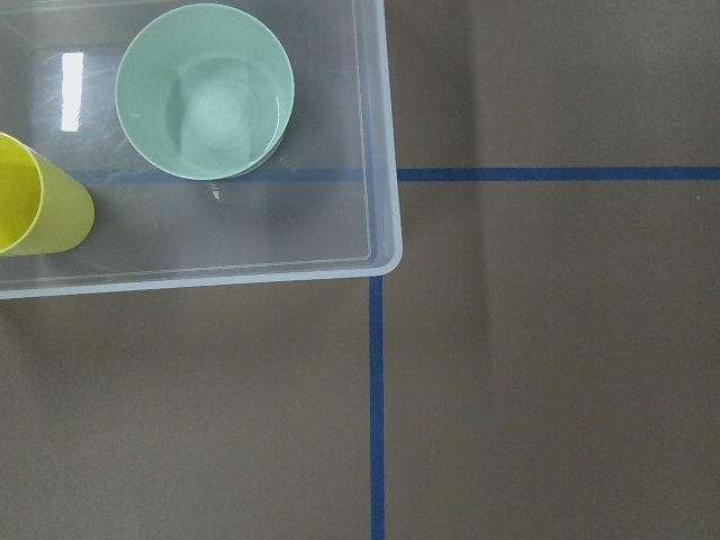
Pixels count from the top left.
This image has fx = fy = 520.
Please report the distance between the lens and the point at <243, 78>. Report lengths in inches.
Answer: 15.7
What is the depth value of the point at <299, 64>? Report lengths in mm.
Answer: 400
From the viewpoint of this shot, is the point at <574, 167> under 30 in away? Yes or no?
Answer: yes
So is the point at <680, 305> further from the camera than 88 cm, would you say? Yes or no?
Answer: no
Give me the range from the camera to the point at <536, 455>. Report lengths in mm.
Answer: 385
